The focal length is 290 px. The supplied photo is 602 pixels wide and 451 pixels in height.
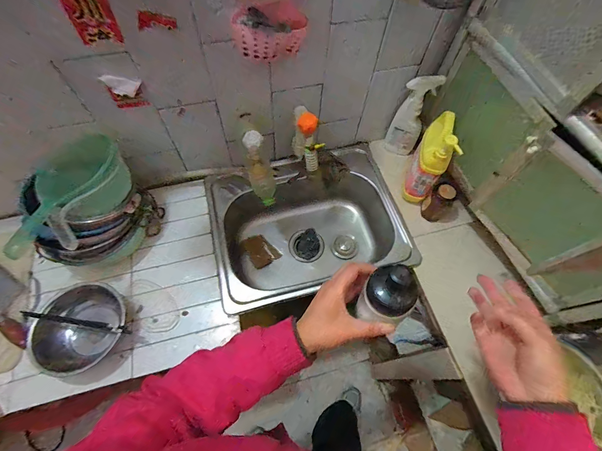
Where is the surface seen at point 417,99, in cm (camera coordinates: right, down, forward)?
(29.6, -32.0, 74.6)

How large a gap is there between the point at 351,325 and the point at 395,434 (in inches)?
44.67

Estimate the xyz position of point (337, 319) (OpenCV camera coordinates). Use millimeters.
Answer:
(45, 117, 366)

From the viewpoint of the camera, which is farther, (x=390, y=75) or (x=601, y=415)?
(x=390, y=75)

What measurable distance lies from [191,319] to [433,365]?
985 mm

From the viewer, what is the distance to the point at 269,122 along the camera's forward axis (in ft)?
2.485

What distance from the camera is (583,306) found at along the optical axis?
1.859ft

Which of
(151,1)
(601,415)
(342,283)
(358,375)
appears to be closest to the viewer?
(342,283)

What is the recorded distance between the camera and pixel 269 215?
3.102 feet

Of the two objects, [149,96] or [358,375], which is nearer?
[149,96]

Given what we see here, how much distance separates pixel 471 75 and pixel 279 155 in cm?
49.9

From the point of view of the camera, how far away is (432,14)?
62.2 cm

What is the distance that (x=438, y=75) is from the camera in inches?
28.56

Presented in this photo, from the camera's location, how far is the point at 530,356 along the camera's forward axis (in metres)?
0.325

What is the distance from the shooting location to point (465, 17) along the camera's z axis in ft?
2.027

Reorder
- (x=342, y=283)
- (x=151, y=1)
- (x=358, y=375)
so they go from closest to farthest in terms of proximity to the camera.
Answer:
(x=342, y=283), (x=151, y=1), (x=358, y=375)

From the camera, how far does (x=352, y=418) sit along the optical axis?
1.179 meters

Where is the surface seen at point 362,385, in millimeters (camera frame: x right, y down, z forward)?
(266, 692, 1279)

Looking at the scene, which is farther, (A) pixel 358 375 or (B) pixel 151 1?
(A) pixel 358 375

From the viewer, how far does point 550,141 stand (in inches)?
19.94

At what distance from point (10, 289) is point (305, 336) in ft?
2.676

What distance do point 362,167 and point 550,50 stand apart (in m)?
0.511

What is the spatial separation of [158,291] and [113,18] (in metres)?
0.554
